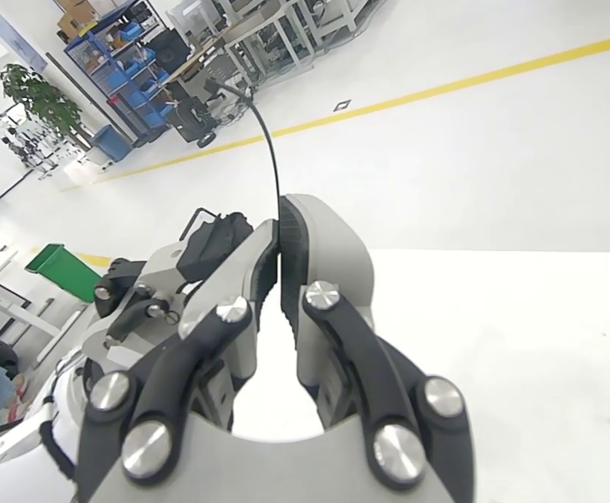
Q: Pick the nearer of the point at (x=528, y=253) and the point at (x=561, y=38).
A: the point at (x=528, y=253)
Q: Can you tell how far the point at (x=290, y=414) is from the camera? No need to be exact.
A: 0.5 m
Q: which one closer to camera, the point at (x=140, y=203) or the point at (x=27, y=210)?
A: the point at (x=140, y=203)
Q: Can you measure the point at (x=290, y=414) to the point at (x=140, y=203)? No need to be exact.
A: 3.5 m
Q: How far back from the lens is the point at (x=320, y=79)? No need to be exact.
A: 3.1 m
